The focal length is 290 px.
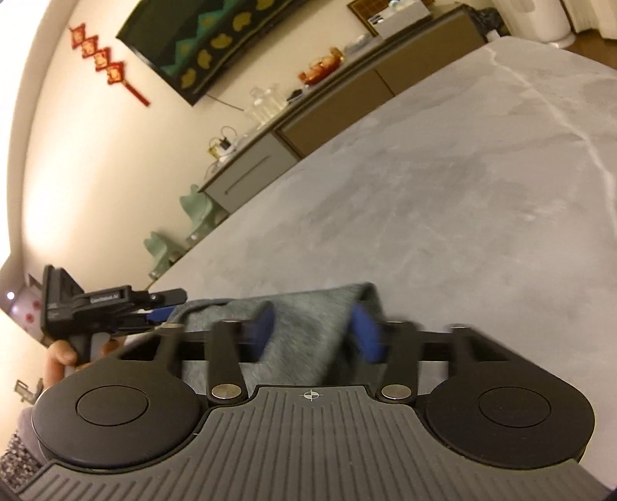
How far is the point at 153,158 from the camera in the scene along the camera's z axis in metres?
1.85

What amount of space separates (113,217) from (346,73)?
2.36 metres

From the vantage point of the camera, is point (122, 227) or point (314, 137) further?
point (122, 227)

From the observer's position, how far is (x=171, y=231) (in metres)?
2.36

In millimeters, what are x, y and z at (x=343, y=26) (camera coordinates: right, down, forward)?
(165, -1340, 1256)

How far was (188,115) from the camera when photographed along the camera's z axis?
1.65 meters

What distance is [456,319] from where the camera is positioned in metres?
0.24

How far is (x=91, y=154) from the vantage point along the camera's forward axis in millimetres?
1742

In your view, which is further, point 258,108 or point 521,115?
point 258,108

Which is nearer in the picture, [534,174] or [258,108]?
[534,174]

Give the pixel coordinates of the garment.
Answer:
(308, 328)

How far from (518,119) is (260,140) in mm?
1347

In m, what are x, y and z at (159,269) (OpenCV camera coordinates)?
(-1.470, 0.105, 2.434)

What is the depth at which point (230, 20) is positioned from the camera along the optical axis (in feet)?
3.82

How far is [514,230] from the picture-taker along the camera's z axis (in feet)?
0.82

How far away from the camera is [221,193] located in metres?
1.70

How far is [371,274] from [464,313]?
135 mm

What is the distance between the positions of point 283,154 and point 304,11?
90.5 centimetres
